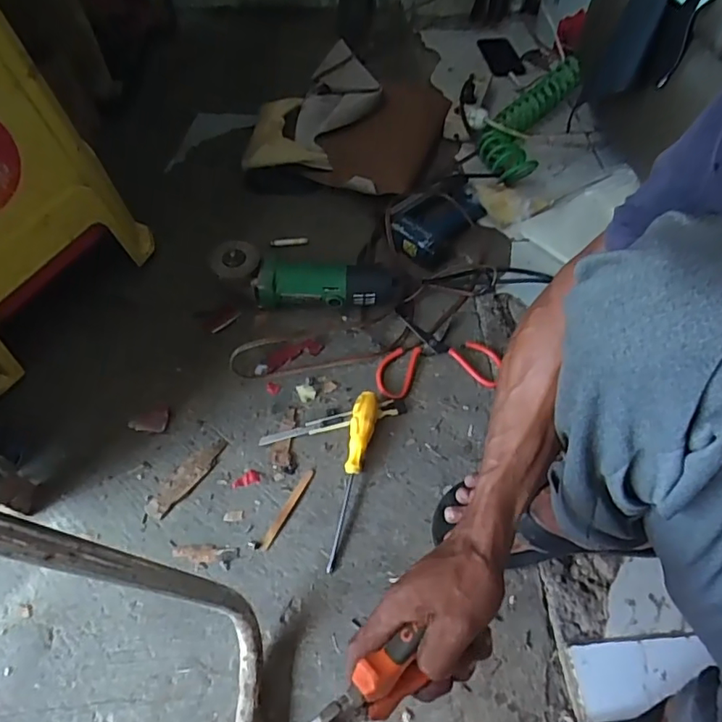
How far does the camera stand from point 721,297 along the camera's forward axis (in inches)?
9.40

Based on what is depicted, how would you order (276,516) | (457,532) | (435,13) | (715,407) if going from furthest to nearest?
(435,13) → (276,516) → (457,532) → (715,407)

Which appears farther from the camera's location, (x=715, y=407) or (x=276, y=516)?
(x=276, y=516)

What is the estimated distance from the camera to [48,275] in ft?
2.315

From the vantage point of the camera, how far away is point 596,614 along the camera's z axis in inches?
23.31

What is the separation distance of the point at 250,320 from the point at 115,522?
32.5cm

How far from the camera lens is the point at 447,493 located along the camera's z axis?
661 mm

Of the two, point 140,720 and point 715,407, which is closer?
point 715,407

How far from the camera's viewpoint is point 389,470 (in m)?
0.684

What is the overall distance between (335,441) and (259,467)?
103 mm

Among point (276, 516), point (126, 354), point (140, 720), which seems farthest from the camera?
point (126, 354)

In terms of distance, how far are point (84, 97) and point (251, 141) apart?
0.288 metres

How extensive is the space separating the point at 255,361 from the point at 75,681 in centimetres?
40.9

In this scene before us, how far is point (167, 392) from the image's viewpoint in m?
0.755

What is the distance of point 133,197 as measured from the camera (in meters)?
0.837

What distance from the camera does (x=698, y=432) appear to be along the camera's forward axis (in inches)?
10.82

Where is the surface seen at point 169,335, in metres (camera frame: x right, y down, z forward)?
(-0.274, -0.036, 0.779)

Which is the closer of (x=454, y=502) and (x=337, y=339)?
(x=454, y=502)

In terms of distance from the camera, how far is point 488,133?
3.391 feet

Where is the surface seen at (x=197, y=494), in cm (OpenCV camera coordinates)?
(-19.8, 16.2, 65.7)

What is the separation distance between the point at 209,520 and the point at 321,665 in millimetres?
204

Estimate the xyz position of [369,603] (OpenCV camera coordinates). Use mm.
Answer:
(9, 265, 594)

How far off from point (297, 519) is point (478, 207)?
60.2 centimetres
